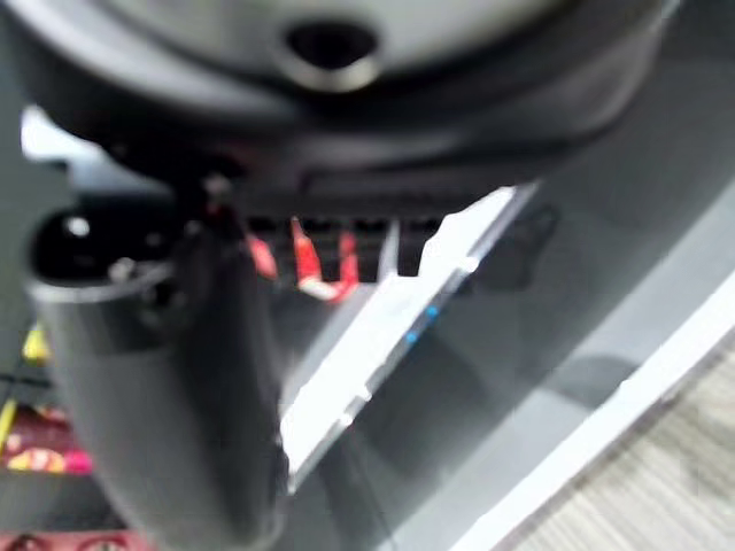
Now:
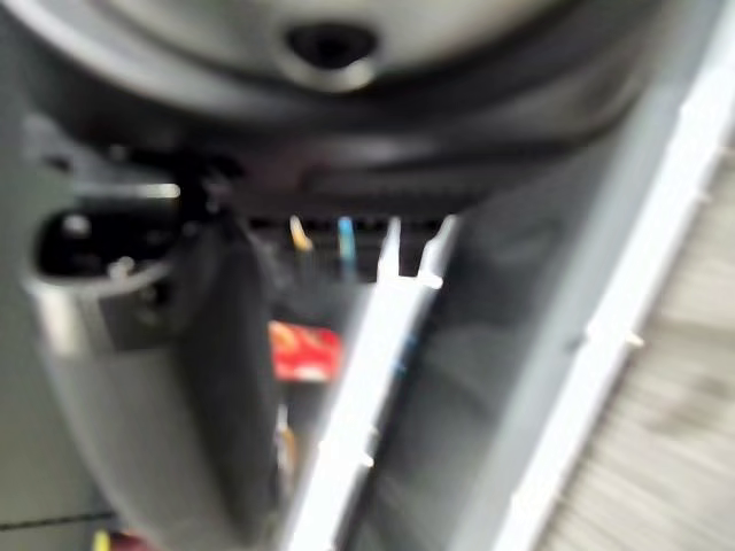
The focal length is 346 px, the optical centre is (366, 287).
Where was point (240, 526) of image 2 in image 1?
on the gripper
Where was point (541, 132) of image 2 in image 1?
on the gripper
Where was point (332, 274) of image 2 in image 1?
on the gripper
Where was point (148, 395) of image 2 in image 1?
on the gripper
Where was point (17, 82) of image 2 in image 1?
on the gripper
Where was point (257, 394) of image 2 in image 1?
on the gripper
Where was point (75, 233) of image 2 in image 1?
on the gripper
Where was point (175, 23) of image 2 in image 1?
on the gripper
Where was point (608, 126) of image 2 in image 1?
on the gripper
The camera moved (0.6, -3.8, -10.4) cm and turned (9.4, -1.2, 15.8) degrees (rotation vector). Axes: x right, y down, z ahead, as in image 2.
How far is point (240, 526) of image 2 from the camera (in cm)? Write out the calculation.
Match in image 1: it moves with the camera, so can't triangulate
Depth by eye ≈ 7.5 cm
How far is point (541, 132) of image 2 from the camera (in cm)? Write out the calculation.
Match in image 1: it moves with the camera, so can't triangulate
Depth by eye ≈ 4.8 cm
